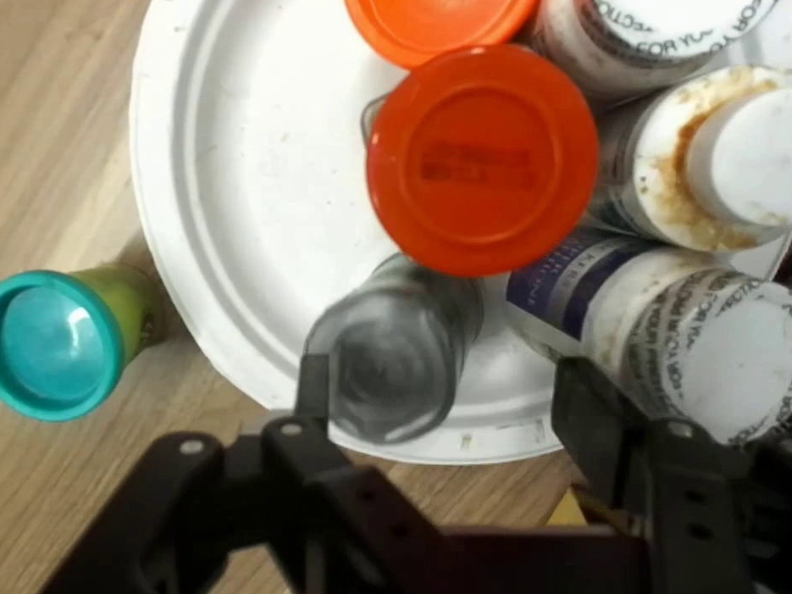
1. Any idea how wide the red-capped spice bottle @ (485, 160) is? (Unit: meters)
0.042 meters
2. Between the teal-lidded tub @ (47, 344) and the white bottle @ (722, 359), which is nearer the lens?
the white bottle
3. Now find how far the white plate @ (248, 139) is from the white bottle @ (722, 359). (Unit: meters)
0.164 meters
